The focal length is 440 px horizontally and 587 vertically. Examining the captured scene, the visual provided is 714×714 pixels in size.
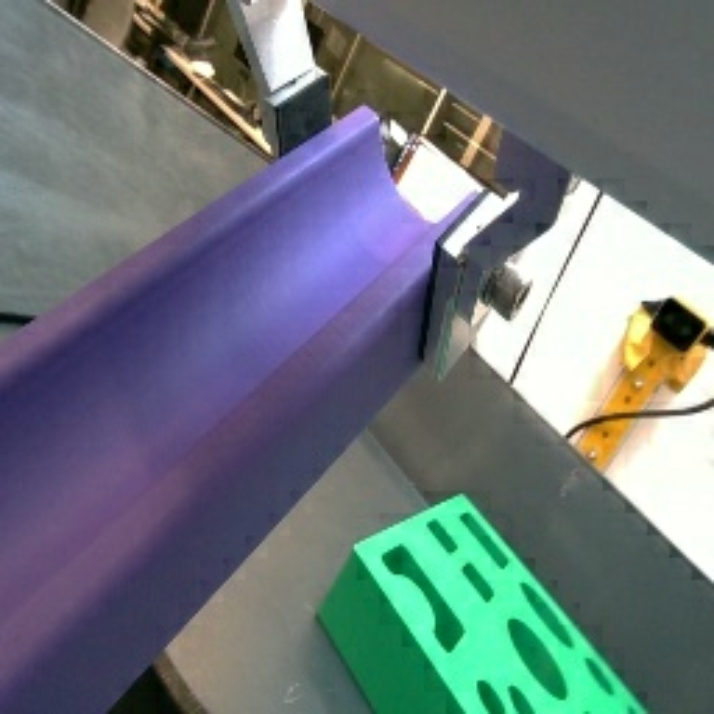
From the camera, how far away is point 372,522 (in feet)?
1.40

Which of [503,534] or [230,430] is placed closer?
[230,430]

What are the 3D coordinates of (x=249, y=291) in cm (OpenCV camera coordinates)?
(-2.9, -1.5, 12.9)

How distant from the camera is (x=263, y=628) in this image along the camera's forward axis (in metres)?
0.27

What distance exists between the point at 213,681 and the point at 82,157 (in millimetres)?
330

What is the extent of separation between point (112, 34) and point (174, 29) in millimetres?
354

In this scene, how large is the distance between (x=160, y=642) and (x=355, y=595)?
0.666 ft

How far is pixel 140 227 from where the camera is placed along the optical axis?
1.329 feet

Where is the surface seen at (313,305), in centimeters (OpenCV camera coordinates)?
(-1.1, -1.2, 13.3)

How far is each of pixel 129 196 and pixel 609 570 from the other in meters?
0.56

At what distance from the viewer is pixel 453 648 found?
0.27 metres

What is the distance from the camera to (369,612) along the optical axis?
0.28 m

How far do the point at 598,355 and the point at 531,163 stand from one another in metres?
0.55

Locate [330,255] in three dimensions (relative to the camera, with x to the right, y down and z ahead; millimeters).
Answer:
(-6, -25, 142)

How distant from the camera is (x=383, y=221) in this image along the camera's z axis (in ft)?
0.50

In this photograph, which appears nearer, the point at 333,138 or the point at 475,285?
the point at 475,285

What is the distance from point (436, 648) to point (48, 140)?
40.2cm

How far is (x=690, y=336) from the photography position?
0.46m

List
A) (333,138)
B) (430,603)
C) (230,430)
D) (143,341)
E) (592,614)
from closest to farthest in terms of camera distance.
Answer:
1. (230,430)
2. (143,341)
3. (333,138)
4. (430,603)
5. (592,614)

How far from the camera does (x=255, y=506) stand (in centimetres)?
10.2

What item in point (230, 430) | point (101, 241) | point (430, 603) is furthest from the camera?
point (101, 241)

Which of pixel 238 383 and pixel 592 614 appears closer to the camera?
pixel 238 383

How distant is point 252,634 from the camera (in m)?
0.26
